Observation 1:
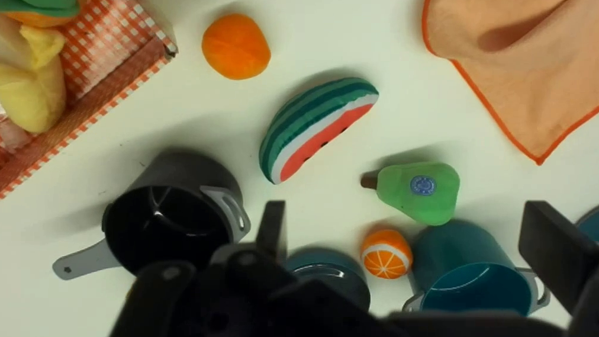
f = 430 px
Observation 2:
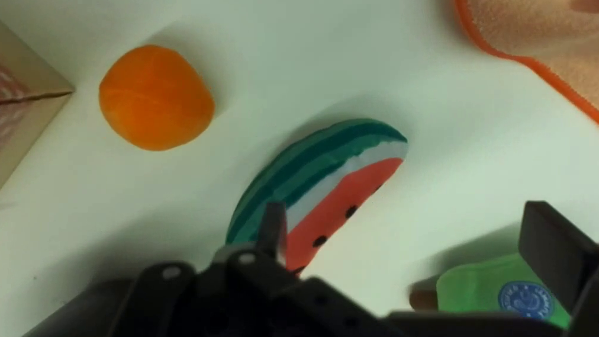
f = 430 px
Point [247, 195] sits 23 centimetres from the camera.
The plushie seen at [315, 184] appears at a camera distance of 21 centimetres.
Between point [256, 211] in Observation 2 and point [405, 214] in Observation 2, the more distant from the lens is point [405, 214] in Observation 2.
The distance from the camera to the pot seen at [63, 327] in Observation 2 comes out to 22 centimetres.
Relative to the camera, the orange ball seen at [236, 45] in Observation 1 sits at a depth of 36 centimetres.
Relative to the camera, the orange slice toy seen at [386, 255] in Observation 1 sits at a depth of 47 centimetres.
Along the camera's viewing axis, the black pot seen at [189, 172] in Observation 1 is 39 centimetres out.
